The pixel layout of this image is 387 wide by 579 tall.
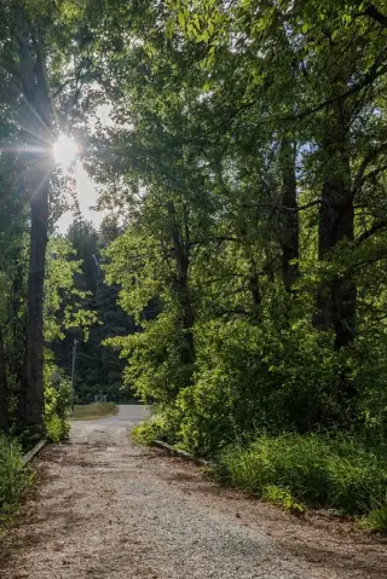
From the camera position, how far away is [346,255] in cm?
653

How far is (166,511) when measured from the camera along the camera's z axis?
4.72 metres

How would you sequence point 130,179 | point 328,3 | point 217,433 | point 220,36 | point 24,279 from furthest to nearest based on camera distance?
1. point 24,279
2. point 130,179
3. point 217,433
4. point 220,36
5. point 328,3

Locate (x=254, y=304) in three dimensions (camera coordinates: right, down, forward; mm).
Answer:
(1565, 542, 12664)

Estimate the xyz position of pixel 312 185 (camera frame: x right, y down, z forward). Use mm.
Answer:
(1963, -1648, 8643)

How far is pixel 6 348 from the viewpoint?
1225 cm

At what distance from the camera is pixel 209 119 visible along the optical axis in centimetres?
673

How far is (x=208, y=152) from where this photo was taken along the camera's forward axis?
7196 mm

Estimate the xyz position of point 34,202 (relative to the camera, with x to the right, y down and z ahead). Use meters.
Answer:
(-4.10, -2.10, 11.57)

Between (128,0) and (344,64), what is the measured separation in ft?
8.87

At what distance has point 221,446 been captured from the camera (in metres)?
7.96

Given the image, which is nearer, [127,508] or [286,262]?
[127,508]

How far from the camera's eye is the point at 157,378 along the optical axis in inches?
540

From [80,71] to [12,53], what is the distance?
1851 millimetres

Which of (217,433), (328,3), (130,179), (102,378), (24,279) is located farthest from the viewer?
(102,378)

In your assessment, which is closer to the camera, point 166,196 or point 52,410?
point 166,196

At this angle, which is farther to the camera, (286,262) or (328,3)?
(286,262)

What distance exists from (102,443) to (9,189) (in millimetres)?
7504

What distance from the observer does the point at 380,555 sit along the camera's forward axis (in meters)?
3.73

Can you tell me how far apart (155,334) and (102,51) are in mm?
8135

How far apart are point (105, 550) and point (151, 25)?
623cm

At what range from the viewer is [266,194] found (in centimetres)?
1029

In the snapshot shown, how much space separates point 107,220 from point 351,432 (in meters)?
10.7
